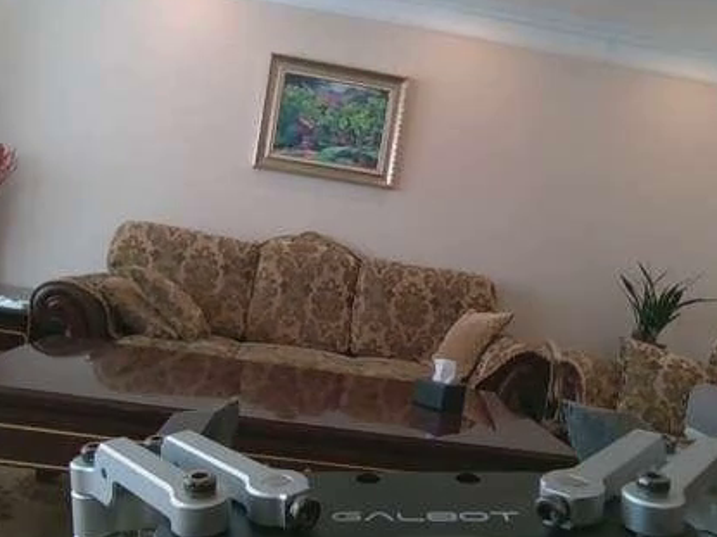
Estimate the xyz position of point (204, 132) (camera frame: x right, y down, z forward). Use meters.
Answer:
(-0.853, -0.761, 3.764)

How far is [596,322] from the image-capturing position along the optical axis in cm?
396.6

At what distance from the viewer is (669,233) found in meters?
4.000

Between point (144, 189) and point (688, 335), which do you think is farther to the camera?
point (688, 335)

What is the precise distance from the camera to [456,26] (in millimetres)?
3875

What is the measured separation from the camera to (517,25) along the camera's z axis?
3910mm

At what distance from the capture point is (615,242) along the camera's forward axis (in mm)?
3972

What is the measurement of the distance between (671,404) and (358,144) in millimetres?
2133

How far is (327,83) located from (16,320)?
2016 millimetres

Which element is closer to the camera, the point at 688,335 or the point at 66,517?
the point at 66,517

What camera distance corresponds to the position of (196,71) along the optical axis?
147.49 inches

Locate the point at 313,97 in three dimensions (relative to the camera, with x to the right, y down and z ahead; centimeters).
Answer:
(-25.2, -96.5, 380.2)

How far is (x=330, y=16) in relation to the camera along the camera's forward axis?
3.807 meters

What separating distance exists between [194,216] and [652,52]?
9.406ft

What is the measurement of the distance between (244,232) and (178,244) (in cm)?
43.1

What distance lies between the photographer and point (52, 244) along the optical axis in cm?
370.9

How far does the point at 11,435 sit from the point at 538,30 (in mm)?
3455

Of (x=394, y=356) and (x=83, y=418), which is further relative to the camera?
(x=394, y=356)

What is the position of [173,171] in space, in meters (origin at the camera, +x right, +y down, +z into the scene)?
(-1.023, -0.538, 3.756)

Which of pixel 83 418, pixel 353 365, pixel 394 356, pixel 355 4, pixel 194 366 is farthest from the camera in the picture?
pixel 355 4

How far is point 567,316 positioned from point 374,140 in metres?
1.526

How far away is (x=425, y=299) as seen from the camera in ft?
11.692

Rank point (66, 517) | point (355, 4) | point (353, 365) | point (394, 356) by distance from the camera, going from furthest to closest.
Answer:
point (355, 4) > point (394, 356) > point (353, 365) > point (66, 517)
